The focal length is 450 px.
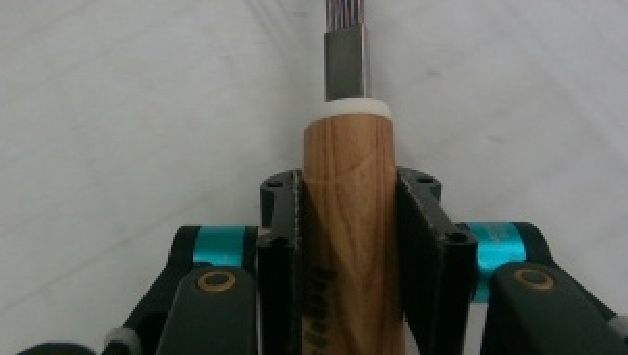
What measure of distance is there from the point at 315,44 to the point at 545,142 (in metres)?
0.07

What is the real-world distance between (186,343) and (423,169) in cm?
8.1

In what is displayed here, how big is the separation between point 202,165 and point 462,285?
0.08 m

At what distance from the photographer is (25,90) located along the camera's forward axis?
0.433 ft

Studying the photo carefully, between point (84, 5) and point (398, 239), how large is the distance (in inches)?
4.94

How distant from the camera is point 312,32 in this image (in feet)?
0.43

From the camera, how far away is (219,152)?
0.397 ft

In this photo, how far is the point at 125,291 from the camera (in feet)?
0.36

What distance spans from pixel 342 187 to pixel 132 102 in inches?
3.11

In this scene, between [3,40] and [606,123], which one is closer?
[606,123]

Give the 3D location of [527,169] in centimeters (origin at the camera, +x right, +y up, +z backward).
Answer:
(5.3, 0.2, -11.4)

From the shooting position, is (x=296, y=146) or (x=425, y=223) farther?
(x=296, y=146)

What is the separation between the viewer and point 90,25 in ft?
0.45

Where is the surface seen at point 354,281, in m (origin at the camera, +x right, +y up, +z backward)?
(0.007, -0.017, -0.074)

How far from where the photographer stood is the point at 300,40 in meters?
0.13

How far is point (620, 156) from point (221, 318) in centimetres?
10.8

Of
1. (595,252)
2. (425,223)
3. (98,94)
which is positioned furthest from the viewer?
(98,94)

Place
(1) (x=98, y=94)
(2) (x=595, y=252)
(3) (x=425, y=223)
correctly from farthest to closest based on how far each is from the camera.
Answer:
(1) (x=98, y=94), (2) (x=595, y=252), (3) (x=425, y=223)

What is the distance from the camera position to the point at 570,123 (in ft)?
0.38

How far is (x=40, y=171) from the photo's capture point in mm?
123

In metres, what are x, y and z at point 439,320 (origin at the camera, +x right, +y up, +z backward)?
(0.019, -0.022, -0.069)

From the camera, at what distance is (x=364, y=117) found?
82mm
